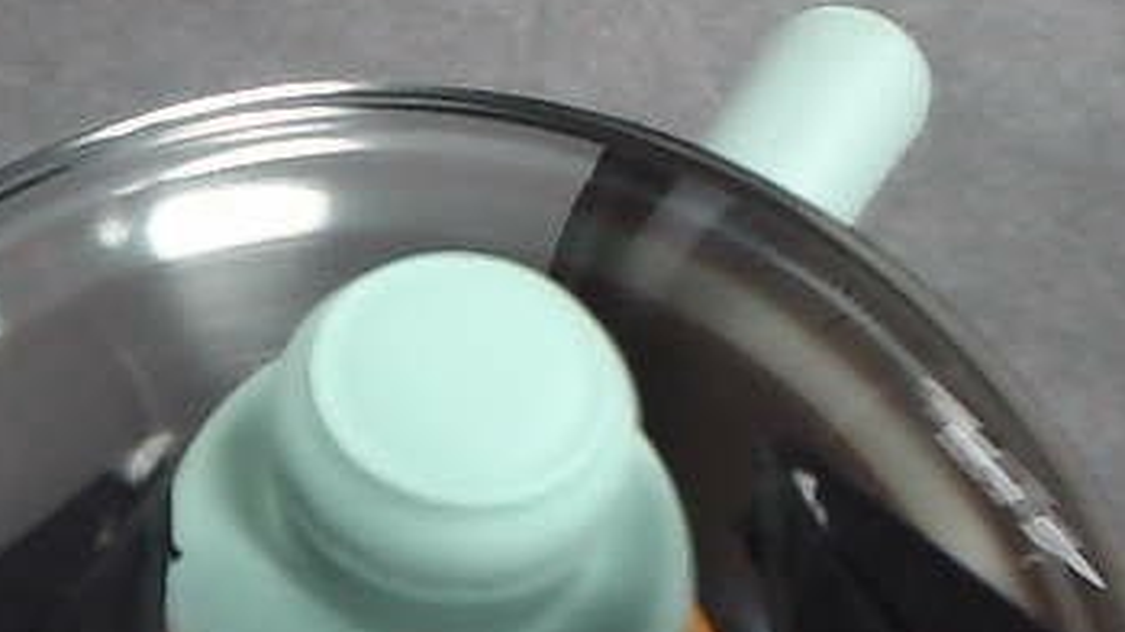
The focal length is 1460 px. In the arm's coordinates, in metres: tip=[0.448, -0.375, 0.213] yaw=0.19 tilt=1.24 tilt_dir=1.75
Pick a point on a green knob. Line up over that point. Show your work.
Green knob: pixel (427, 498)
Going straight down, the gripper lands at: (477, 492)
Offset right in the picture ≈ -0.004 m
Offset up in the picture ≈ -0.004 m
Picture right, in the arm's axes = (cos(yaw), sin(yaw)) = (cos(0.19), sin(0.19)) = (0.982, 0.189)
Picture up, in the arm's axes = (-sin(yaw), cos(yaw)) = (-0.189, 0.982)
Move = offset right × picture right + offset up × picture up = -0.004 × (0.982, 0.189) + (-0.004) × (-0.189, 0.982) = (-0.003, -0.005) m
New position = tip + move = (0.448, -0.375) + (-0.003, -0.005) = (0.445, -0.380) m
Length of the move = √((-0.003)² + (-0.005)²) = 0.006 m
Lined up to begin with (within 0.02 m)? 0.006 < 0.02, so yes
